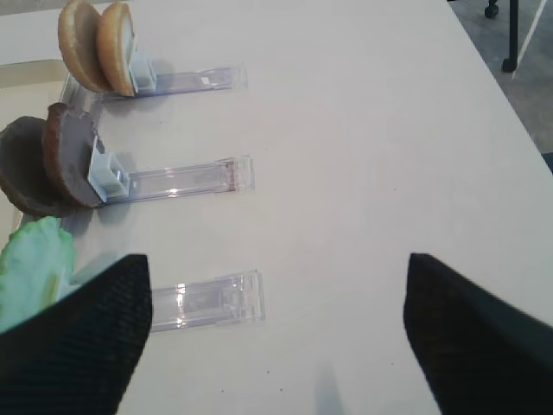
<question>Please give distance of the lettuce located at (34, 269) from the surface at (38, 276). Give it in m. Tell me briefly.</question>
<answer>0.007 metres or so.</answer>
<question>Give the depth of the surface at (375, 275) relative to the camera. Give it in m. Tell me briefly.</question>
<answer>Around 0.335 metres.</answer>
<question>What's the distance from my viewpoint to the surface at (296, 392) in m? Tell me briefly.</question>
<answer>About 0.288 metres.</answer>
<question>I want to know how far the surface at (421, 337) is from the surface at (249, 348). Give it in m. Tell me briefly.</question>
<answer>They're about 0.218 metres apart.</answer>
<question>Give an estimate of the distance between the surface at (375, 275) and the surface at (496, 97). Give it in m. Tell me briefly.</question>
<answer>The distance is about 0.252 metres.</answer>
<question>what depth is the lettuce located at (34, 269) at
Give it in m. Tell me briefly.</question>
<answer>Roughly 0.275 metres.</answer>
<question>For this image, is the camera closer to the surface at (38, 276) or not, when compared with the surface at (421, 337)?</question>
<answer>no</answer>
